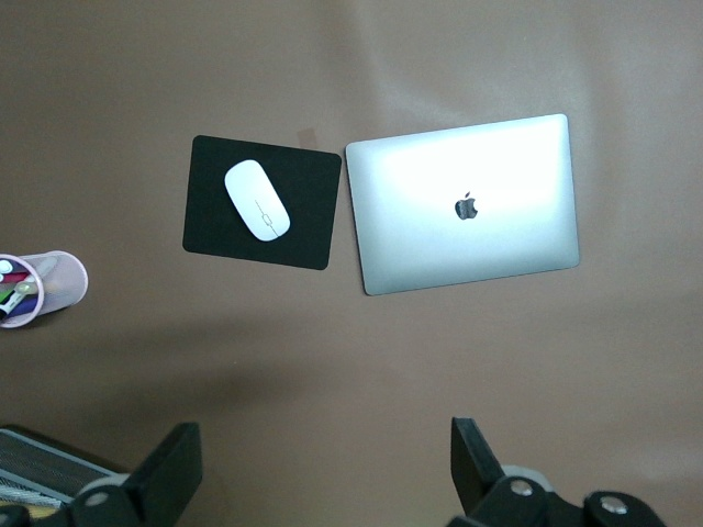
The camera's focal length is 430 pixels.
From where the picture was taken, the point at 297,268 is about 0.601 meters away.
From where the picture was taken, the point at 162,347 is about 0.615 meters away.
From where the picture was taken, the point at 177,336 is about 0.613 meters away.
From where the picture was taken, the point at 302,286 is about 0.604 meters away.
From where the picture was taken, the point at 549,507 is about 0.100 meters away.
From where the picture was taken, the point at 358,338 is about 0.612 meters away.
